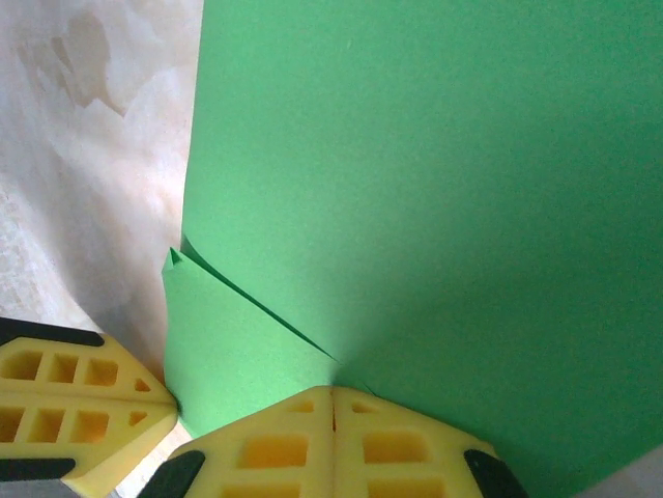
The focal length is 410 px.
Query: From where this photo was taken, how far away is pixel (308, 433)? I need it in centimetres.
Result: I'd say 7 cm.
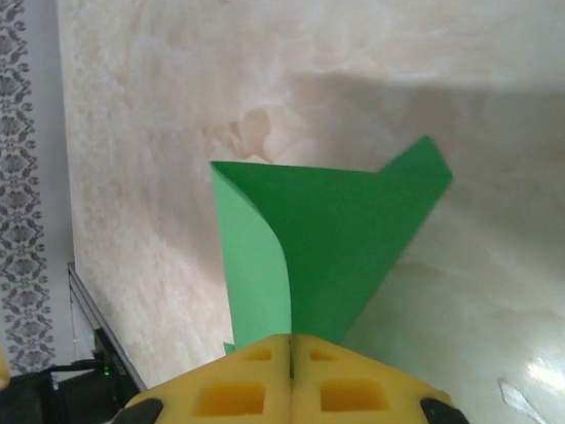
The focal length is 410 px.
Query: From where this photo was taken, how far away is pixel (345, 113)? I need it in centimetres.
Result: I'd say 16 cm.
